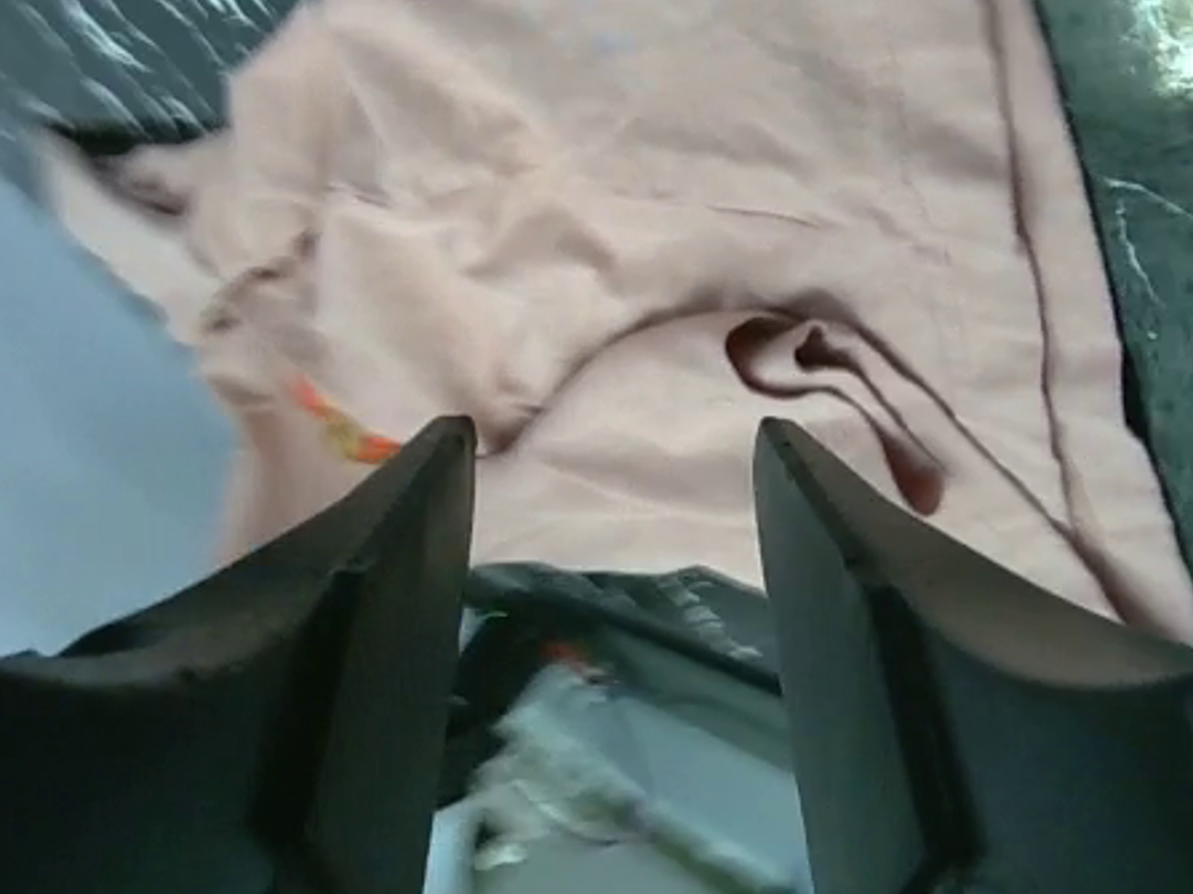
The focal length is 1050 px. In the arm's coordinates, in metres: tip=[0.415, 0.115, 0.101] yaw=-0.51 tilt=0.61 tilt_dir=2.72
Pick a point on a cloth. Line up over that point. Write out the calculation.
Cloth: pixel (617, 174)
Going straight down, the gripper lands at: (891, 85)
Gap right in the picture ≈ -0.063 m
Gap up in the picture ≈ -0.061 m
Picture right, in the arm's axes = (cos(yaw), sin(yaw)) = (cos(-0.51), sin(-0.51)) = (0.873, -0.488)
Picture up, in the arm's axes = (-sin(yaw), cos(yaw)) = (0.488, 0.873)
Move = gap right · picture right + gap up · picture up = -0.063 · (0.873, -0.488) + (-0.061) · (0.488, 0.873) = (-0.085, -0.023) m
New position = tip + move = (0.415, 0.115) + (-0.085, -0.023) = (0.330, 0.092) m
Distance to move = √((-0.085)² + (-0.023)²) = 0.088 m
Already lined up (within 0.02 m)? 0.088 ≥ 0.02, so no
